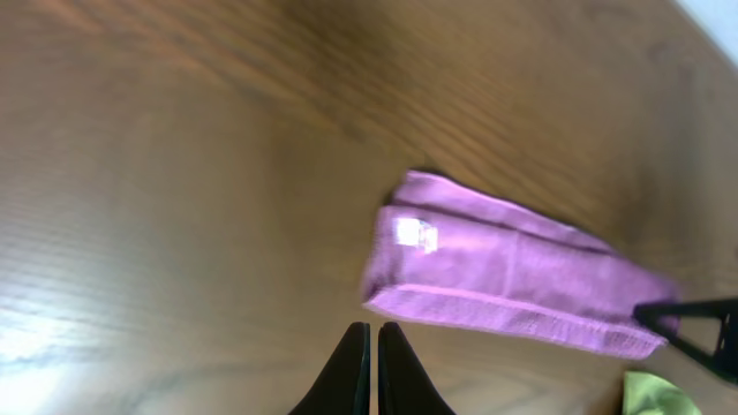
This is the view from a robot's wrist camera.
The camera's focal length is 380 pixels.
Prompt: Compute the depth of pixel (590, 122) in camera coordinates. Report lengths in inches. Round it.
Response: 17 inches.

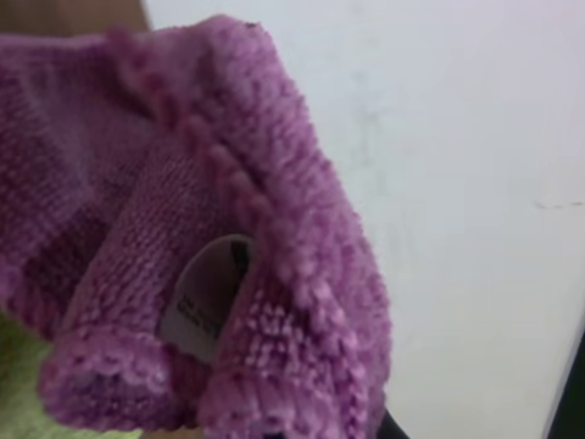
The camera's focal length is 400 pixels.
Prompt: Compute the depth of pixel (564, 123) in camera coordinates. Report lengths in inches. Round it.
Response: 12 inches.

